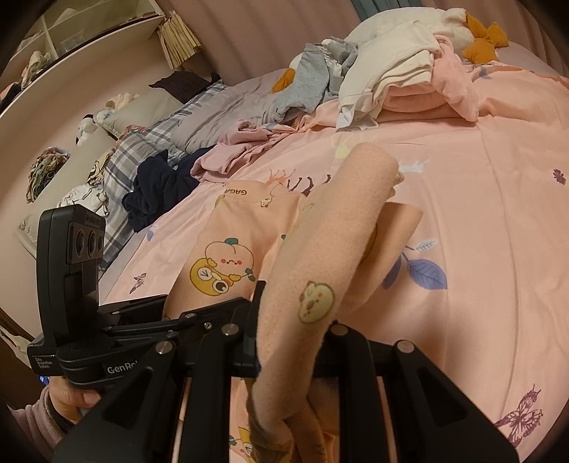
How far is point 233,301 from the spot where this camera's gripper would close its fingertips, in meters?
0.043

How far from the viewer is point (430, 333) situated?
12.0 centimetres

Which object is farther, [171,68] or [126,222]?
[171,68]

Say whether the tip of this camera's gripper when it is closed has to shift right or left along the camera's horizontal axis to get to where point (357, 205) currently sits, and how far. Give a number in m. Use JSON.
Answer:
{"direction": "right", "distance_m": 0.026}

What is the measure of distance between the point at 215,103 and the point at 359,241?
97.6cm

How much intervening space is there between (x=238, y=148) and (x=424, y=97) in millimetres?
408

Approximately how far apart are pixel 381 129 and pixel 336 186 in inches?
12.81

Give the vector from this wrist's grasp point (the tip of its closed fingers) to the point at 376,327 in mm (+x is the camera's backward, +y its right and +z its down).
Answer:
(-16, 68, 35)

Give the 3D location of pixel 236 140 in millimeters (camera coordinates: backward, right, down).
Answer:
(-499, -122, -230)

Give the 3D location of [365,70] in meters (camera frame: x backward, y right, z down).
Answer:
(-0.297, 0.145, -0.295)

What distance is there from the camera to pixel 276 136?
516mm

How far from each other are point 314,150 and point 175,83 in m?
1.249

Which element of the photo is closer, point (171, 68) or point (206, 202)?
point (206, 202)

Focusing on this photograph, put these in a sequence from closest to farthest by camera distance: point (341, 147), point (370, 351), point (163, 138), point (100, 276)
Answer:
point (370, 351) < point (341, 147) < point (100, 276) < point (163, 138)

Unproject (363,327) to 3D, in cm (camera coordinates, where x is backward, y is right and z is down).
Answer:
(-15.1, 6.0, 7.3)

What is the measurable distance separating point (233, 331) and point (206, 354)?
0.054ft

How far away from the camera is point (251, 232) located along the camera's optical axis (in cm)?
17.9

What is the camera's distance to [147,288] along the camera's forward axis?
0.345 m

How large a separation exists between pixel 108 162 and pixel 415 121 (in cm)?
103.5

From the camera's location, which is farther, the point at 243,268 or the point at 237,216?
the point at 237,216

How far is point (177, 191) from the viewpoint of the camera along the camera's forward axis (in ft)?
1.711

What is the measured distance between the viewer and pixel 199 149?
65.9 centimetres

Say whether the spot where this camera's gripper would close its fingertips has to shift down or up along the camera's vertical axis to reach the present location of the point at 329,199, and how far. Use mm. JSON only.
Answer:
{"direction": "up", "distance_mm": 49}

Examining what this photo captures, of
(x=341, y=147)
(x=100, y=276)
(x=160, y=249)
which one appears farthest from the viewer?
(x=100, y=276)

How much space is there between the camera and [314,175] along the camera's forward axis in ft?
1.091

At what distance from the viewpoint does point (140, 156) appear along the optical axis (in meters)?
0.680

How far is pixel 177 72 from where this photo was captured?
105.8 centimetres
